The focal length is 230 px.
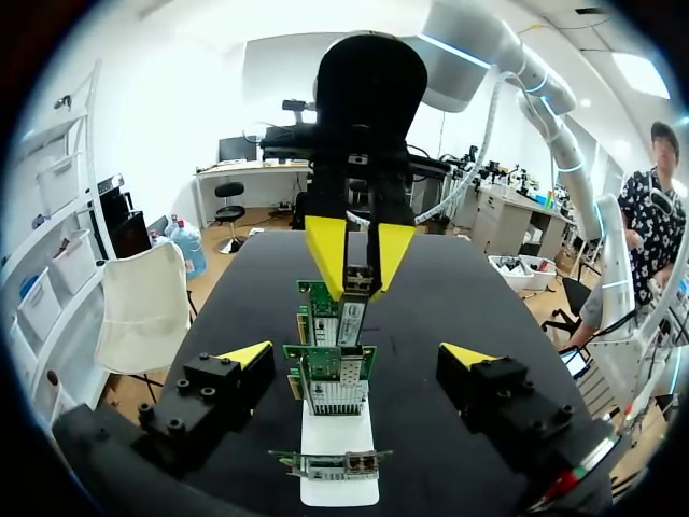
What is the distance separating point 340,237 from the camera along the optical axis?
0.455ft

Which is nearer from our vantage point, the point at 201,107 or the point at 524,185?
the point at 201,107

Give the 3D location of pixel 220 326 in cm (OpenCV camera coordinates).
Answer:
(-23.1, 10.9, 32.9)

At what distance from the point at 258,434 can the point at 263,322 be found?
19.4cm

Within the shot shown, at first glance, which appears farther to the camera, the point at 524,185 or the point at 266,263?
the point at 524,185

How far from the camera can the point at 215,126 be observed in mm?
2230

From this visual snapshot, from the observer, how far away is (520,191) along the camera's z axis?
7.388 ft

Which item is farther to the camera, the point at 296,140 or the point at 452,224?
the point at 452,224

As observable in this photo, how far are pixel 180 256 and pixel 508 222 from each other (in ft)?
7.478

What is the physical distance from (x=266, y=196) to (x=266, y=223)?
0.500 metres

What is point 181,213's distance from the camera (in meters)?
1.949

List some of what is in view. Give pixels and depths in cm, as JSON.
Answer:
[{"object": "small silver optical module", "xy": [352, 315], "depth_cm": 14.0}]

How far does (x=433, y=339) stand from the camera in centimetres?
34.2

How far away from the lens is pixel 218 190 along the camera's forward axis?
1.858 meters

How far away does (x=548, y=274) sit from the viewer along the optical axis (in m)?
1.623

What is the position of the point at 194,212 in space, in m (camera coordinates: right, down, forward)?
(-1.949, -0.616, 2.200)

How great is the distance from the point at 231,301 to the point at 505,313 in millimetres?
553

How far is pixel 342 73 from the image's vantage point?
11.3cm
